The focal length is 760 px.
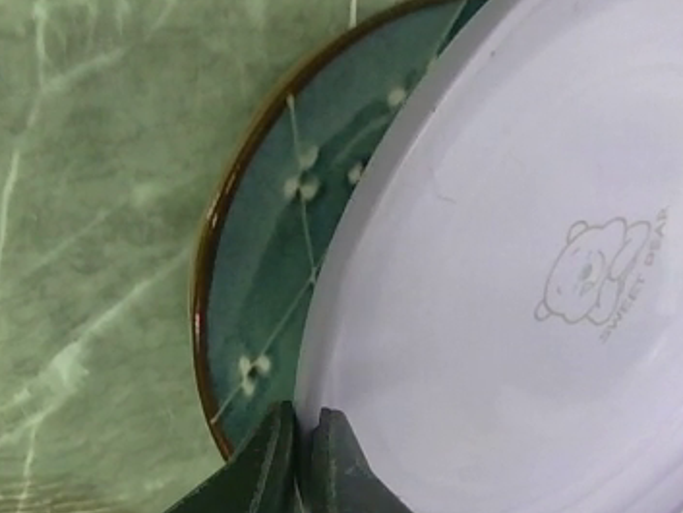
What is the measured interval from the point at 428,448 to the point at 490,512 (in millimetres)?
42

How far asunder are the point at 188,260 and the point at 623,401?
6.20 inches

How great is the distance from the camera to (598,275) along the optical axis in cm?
19.7

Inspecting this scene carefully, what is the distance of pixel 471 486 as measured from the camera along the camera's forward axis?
7.90 inches

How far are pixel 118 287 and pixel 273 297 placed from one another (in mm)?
61

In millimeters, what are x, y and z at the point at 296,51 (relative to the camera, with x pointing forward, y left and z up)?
(282, 16, 73)

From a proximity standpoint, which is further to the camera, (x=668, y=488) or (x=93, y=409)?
(x=93, y=409)

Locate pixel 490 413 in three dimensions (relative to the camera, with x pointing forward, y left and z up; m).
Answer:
(0.195, -0.039, -0.041)

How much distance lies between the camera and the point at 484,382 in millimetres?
188

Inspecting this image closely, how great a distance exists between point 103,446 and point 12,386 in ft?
0.14

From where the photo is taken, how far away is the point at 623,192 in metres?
0.18

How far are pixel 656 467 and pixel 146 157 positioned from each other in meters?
0.20

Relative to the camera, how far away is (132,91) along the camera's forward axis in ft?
0.85

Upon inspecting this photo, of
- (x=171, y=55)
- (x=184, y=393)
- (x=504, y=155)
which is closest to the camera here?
(x=504, y=155)

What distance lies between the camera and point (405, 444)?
176 mm

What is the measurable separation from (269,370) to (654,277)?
4.92 inches

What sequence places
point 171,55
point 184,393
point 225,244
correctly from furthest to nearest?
point 184,393, point 171,55, point 225,244

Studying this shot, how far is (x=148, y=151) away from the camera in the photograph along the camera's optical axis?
26.5cm

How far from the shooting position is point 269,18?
27.5 cm

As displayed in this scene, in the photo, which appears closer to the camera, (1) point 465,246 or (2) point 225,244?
(1) point 465,246

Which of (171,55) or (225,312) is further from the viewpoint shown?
(171,55)

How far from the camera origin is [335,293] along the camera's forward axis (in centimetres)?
12.9

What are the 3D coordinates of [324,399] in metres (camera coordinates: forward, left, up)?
(0.138, 0.003, -0.026)
